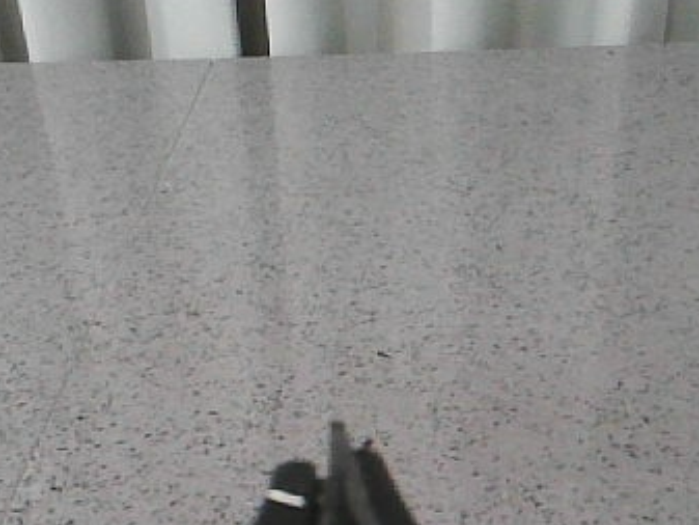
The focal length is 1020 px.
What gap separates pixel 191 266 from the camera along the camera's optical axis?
46.4 centimetres

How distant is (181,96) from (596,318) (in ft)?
1.121

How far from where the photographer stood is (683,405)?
1.206 feet

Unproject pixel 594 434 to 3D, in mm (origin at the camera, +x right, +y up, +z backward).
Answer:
(84, -59, -355)

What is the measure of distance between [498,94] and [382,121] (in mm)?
82

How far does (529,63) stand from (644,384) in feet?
1.150

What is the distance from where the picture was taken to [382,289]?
1.446ft

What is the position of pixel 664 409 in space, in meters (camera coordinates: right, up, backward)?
(0.111, -0.052, -0.366)

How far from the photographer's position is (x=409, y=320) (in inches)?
16.52

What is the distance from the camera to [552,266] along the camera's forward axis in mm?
453

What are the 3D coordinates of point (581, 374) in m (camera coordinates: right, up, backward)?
(0.087, -0.042, -0.385)

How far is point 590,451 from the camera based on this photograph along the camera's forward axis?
348mm

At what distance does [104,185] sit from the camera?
1.779 feet

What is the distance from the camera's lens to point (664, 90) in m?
0.626

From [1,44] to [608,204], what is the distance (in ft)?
1.575

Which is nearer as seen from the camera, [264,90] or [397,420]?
[397,420]

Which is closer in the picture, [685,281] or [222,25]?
[685,281]

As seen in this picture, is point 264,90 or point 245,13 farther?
point 245,13

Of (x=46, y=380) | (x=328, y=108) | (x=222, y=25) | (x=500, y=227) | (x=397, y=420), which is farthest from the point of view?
(x=222, y=25)

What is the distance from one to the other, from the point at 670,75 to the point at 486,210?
21.7 centimetres

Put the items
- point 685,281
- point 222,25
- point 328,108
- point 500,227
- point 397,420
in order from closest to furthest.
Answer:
point 397,420 < point 685,281 < point 500,227 < point 328,108 < point 222,25

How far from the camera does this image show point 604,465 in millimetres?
341

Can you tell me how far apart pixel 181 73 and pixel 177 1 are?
5.8cm
